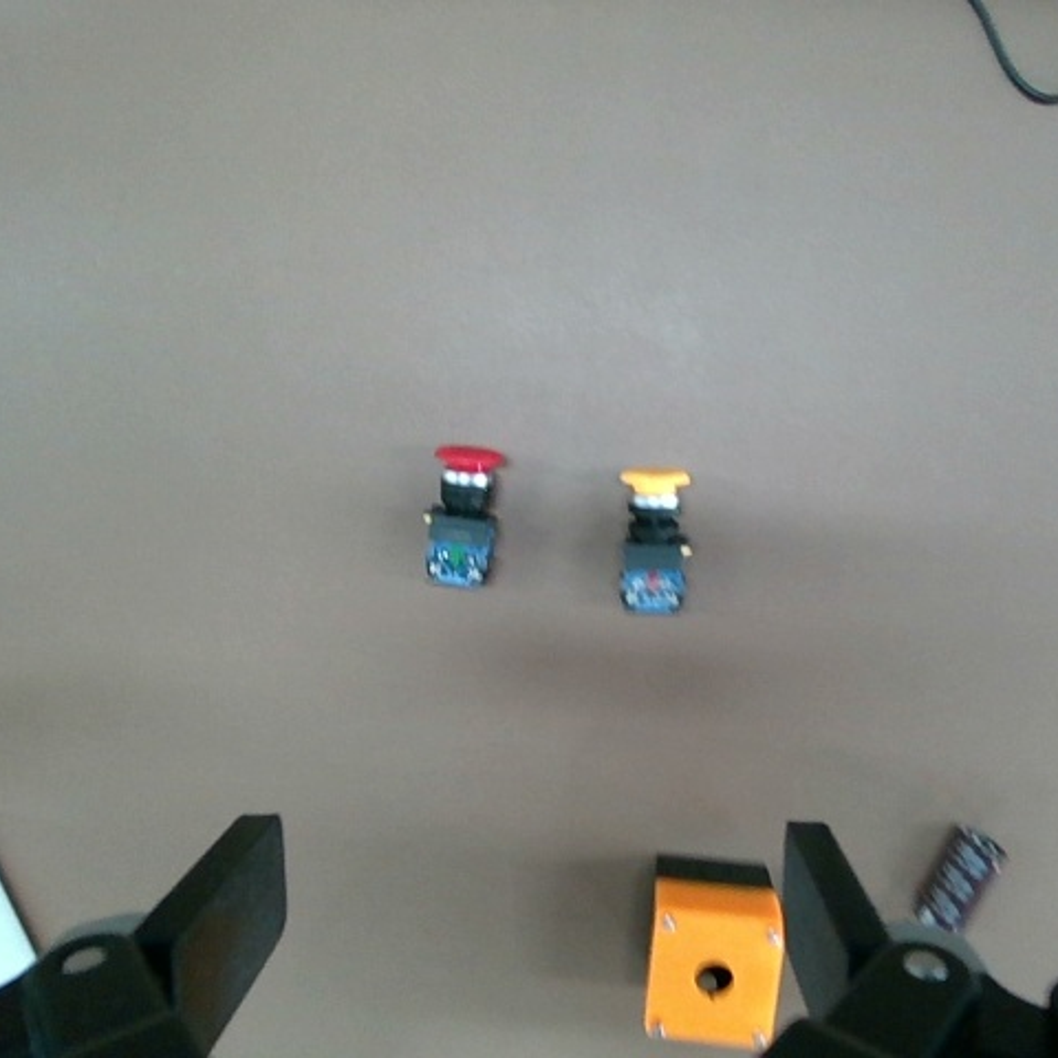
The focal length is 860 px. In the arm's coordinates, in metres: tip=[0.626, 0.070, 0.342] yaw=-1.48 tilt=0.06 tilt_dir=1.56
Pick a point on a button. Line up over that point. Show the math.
Button: at (468, 519)
Spot straight below the gripper: (610, 568)
Offset right in the picture ≈ -0.079 m
Offset up in the picture ≈ 0.033 m
Picture right, in the arm's axes = (cos(yaw), sin(yaw)) = (cos(-1.48), sin(-1.48)) = (0.091, -0.996)
Picture up, in the arm's axes = (-sin(yaw), cos(yaw)) = (0.996, 0.091)
Move = offset right × picture right + offset up × picture up = -0.079 × (0.091, -0.996) + 0.033 × (0.996, 0.091) = (0.026, 0.082) m
New position = tip + move = (0.626, 0.070) + (0.026, 0.082) = (0.652, 0.152) m
Length of the move = √(0.026² + 0.082²) = 0.086 m
Lined up before moving (within 0.02 m)? 0.086 ≥ 0.02, so no
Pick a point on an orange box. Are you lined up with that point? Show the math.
Orange box: at (717, 970)
Spot straight below the gripper: (610, 568)
Offset right in the picture ≈ 0.060 m
Offset up in the picture ≈ -0.225 m
Picture right, in the arm's axes = (cos(yaw), sin(yaw)) = (cos(-1.48), sin(-1.48)) = (0.091, -0.996)
Picture up, in the arm's axes = (-sin(yaw), cos(yaw)) = (0.996, 0.091)
Move = offset right × picture right + offset up × picture up = 0.060 × (0.091, -0.996) + (-0.225) × (0.996, 0.091) = (-0.219, -0.080) m
New position = tip + move = (0.626, 0.070) + (-0.219, -0.080) = (0.407, -0.010) m
Length of the move = √((-0.219)² + (-0.080)²) = 0.233 m
Lined up (within 0.02 m)? 0.233 ≥ 0.02, so no
